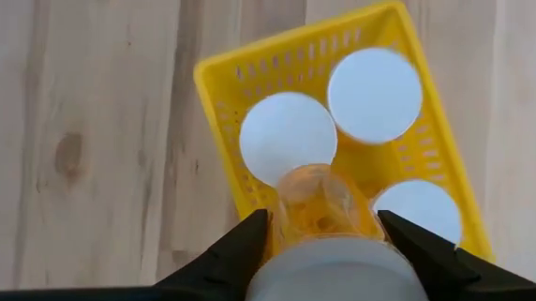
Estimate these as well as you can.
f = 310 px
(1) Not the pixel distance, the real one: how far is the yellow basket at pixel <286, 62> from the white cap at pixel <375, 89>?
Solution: It comes to 52mm.
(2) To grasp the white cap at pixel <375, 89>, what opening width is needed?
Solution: 44mm wide.
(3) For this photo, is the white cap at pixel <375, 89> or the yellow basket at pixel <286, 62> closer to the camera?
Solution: The white cap is nearer the lens.
